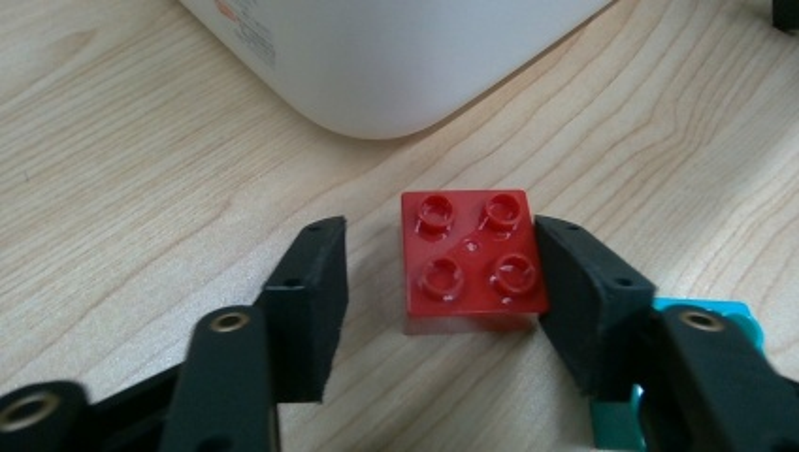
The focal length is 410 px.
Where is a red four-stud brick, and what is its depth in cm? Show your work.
Location: (472, 255)
Edge pixels: (403, 263), (537, 257)
Size in pixels = sqrt((537 - 403)^2 + (263 - 257)^2) = 134 px
Physical size ≈ 2.7 cm
Distance from the camera = focal length * physical size / size in pixels = 410 * 2.7 / 134 = 8.3 cm
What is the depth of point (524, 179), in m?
0.13
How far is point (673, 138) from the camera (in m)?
0.14
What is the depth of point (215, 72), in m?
0.14
